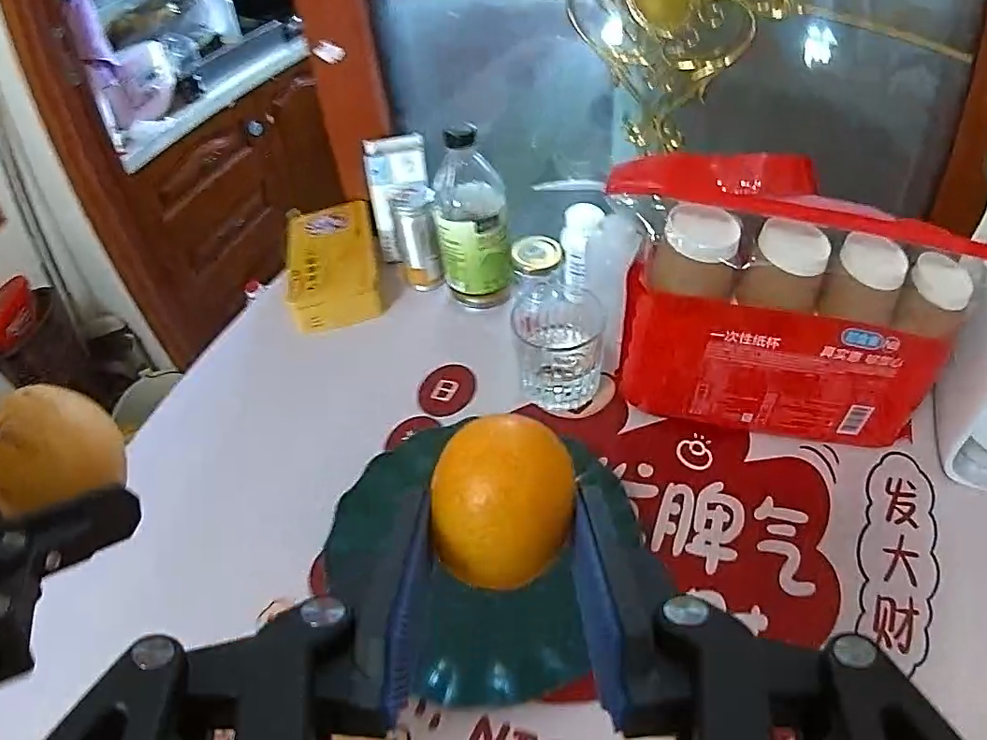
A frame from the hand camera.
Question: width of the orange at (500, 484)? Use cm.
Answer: 2.9 centimeters

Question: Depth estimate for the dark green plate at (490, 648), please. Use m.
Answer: 0.367 meters

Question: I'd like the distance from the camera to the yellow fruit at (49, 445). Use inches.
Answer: 5.0 inches

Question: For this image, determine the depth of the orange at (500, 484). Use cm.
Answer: 11.0 centimeters

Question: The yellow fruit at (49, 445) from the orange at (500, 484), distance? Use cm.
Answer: 13.4 centimeters

